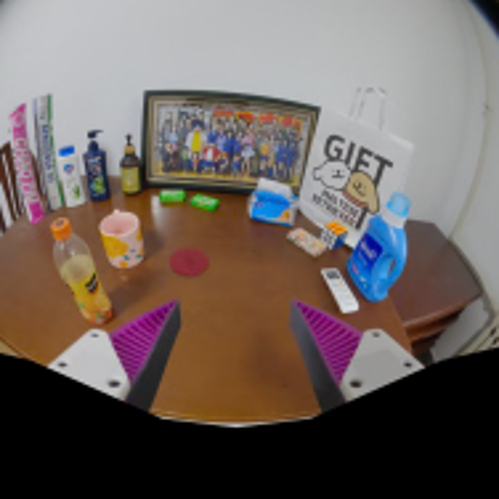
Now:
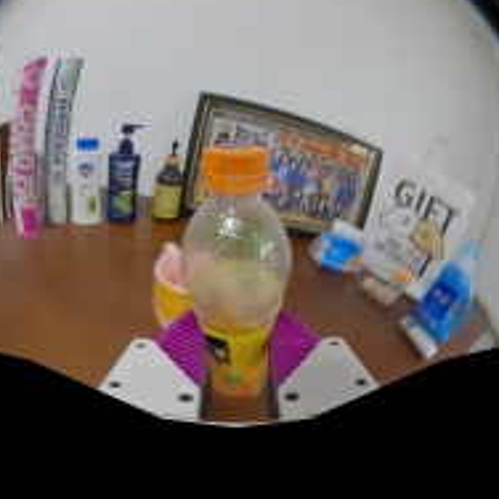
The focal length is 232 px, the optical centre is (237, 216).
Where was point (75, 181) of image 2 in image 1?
[63, 178]
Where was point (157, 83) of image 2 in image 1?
[115, 89]
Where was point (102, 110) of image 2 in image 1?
[79, 117]
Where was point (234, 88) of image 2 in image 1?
[174, 80]
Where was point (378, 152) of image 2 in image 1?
[315, 110]
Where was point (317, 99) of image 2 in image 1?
[249, 72]
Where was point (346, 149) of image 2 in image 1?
[282, 113]
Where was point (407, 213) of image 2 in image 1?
[338, 167]
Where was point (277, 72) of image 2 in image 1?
[208, 58]
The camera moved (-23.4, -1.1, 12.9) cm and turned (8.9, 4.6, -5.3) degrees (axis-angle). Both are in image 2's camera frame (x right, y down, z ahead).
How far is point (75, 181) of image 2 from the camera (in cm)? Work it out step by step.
Same point in image 1: (63, 178)
Lens distortion: too large to triangulate
Depth ≈ 42.8 cm
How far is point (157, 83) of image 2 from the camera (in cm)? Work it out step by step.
Same point in image 1: (115, 89)
Lens distortion: too large to triangulate
Depth ≈ 59.6 cm
